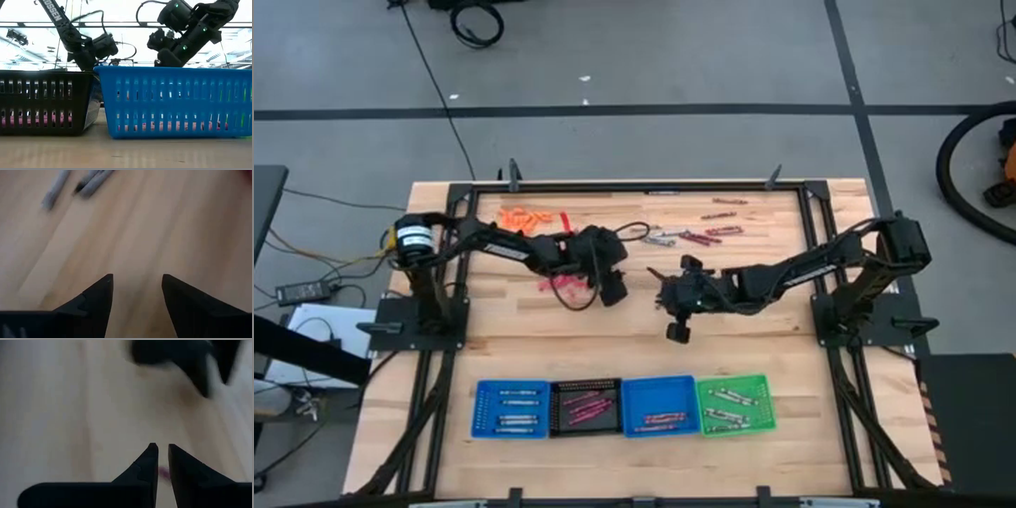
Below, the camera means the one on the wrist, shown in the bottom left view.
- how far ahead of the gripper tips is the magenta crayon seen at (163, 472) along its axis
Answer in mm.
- 41mm
